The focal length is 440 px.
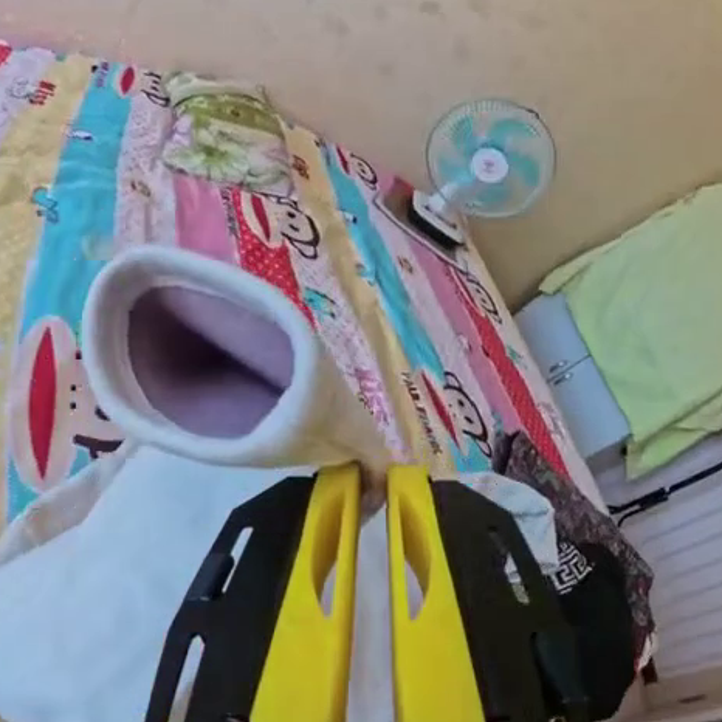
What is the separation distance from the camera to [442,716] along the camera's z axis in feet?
0.17

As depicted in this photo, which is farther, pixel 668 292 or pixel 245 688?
pixel 668 292

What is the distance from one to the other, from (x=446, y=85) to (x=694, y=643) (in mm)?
2697

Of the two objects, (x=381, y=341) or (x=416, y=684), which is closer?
(x=416, y=684)

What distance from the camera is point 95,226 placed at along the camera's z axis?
0.54 m

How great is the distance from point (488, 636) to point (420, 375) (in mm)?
720

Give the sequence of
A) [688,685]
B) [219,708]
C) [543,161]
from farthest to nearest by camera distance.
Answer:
[688,685] → [543,161] → [219,708]

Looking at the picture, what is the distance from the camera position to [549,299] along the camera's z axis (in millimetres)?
2000

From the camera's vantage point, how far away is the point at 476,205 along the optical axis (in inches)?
47.21

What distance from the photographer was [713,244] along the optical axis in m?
1.53

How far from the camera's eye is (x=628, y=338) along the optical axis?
168.7 centimetres

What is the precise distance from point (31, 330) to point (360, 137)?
3.700 feet

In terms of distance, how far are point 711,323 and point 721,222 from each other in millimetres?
485

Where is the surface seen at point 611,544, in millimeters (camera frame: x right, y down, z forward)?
(521, 353, 755)

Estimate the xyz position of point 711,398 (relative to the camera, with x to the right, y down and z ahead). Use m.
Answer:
(1.431, 0.070, 1.456)

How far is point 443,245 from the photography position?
4.148 ft

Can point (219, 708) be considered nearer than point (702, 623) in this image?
Yes

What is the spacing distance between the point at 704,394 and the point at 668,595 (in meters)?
1.13

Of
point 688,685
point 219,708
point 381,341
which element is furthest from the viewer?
point 688,685

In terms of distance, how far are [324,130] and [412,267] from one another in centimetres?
53.6

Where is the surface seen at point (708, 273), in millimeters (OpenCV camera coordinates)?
(1444, -462, 1523)

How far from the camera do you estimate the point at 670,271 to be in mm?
1631

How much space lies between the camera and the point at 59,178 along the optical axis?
55.3cm
